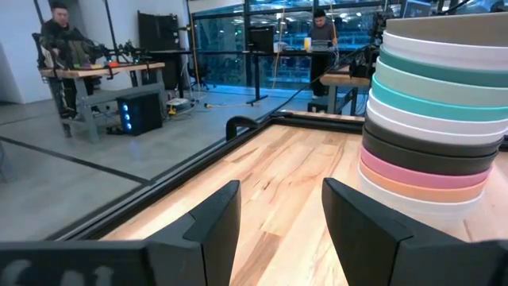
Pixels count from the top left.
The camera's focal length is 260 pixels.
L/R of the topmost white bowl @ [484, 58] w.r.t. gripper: right
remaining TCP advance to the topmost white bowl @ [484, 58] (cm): 13.4
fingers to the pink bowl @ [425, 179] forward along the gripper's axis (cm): 15.4
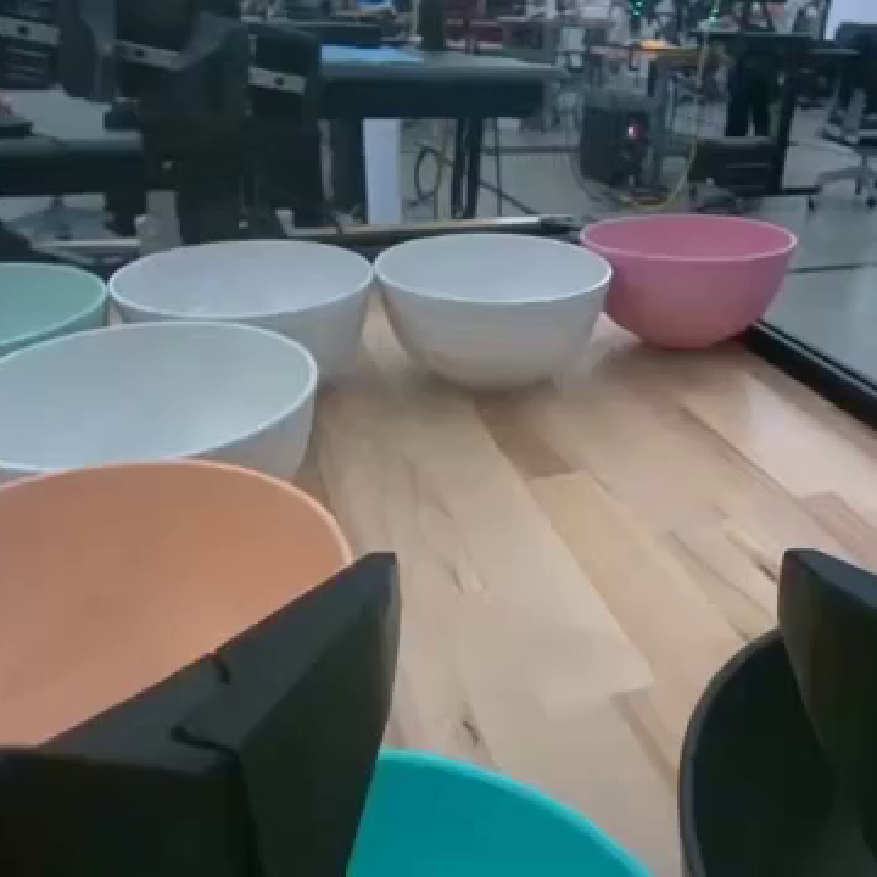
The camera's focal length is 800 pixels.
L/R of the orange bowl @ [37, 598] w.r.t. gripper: left
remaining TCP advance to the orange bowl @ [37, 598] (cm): 13.4
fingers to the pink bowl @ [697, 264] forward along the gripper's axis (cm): 41.0
